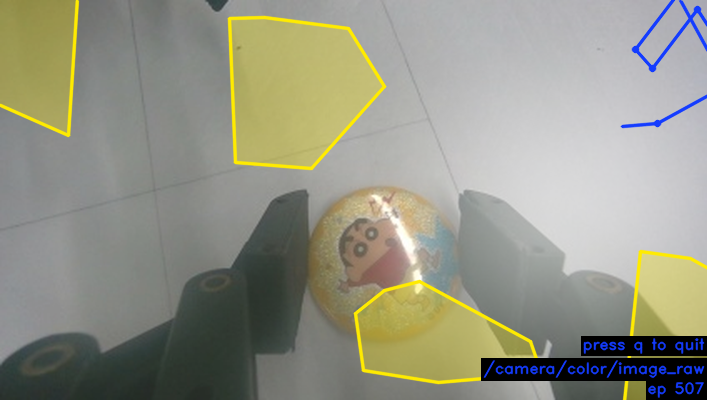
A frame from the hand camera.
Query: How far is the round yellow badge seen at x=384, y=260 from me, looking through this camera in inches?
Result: Somewhere near 4.0 inches.
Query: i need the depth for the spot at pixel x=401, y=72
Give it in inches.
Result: Maybe 5.0 inches.
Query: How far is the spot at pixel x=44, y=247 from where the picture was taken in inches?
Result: Looks like 4.4 inches.
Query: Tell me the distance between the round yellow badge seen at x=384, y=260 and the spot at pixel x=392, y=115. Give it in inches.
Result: Approximately 2.0 inches.
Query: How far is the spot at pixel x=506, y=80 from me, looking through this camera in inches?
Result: The depth is 5.0 inches.
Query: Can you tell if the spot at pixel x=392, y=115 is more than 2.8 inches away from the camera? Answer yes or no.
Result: Yes.
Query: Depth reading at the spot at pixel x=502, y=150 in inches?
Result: Close to 4.7 inches.
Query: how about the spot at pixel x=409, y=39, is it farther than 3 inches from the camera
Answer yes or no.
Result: Yes.
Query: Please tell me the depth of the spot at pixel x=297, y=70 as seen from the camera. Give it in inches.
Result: Maybe 5.1 inches.
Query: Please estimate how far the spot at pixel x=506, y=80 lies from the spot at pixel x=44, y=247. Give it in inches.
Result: About 6.3 inches apart.
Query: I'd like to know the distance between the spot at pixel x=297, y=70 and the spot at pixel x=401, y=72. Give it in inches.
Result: ~1.4 inches
